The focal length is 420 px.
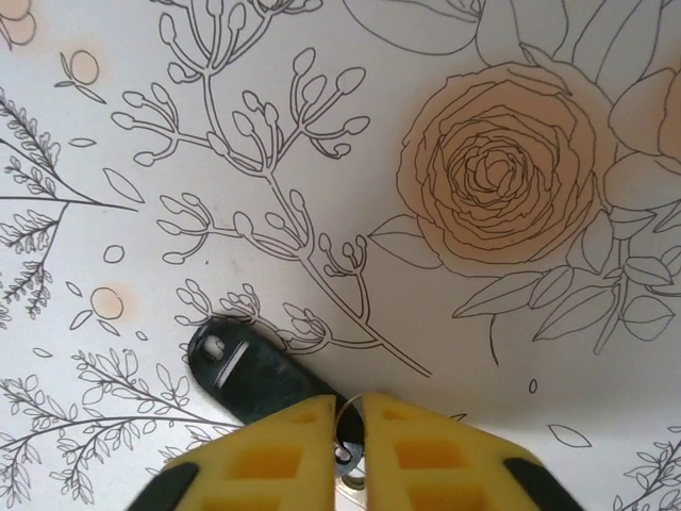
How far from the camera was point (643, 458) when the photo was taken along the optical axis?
0.089 m

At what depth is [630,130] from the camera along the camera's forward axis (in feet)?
0.240

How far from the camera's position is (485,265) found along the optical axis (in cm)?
8.4

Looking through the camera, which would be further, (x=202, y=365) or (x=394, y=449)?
(x=202, y=365)

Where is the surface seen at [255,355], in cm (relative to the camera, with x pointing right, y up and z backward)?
(-2.1, -2.3, -9.7)

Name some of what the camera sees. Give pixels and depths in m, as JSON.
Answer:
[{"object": "key", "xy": [253, 373], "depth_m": 0.098}, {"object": "floral cloth", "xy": [511, 352], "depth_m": 0.088}]

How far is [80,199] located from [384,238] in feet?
0.236

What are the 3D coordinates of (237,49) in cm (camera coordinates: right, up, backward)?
(-2.1, 4.1, -8.1)

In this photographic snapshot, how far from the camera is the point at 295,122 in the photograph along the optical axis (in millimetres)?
83

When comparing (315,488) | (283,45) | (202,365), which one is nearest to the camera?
(315,488)

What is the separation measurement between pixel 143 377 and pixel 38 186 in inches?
2.09

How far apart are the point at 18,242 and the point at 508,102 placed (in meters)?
0.118

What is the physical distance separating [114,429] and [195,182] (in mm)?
76

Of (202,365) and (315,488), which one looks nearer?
(315,488)

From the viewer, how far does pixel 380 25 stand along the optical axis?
2.99 inches

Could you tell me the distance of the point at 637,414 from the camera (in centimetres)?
8.7

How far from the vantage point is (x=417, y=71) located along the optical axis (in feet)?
0.252

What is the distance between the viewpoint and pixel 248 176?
0.289 ft
